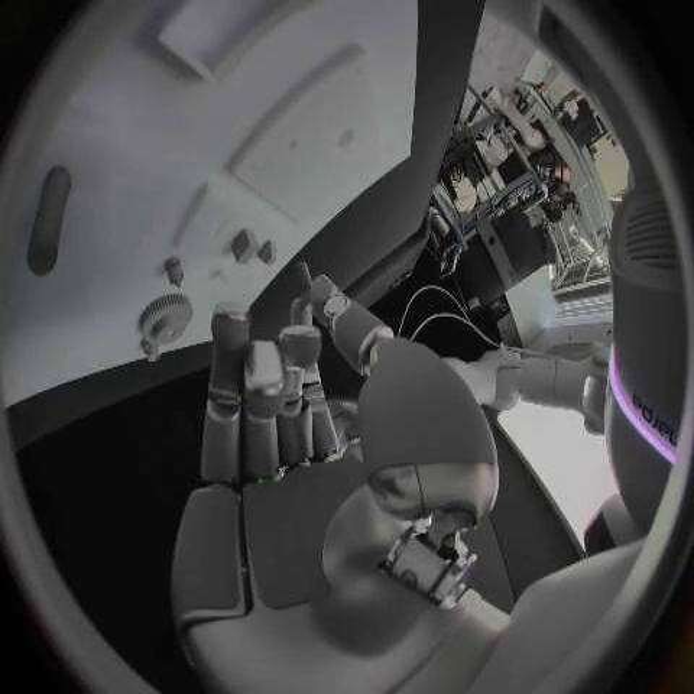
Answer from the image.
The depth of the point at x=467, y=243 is 98 cm.
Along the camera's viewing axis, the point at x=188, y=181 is 9 cm out.
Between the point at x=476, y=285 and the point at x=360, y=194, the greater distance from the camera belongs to the point at x=476, y=285.
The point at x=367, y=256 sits 52 cm from the camera.
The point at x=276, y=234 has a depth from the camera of 20 cm.
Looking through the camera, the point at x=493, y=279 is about 89 cm away.
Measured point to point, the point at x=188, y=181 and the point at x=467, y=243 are 132 cm apart.
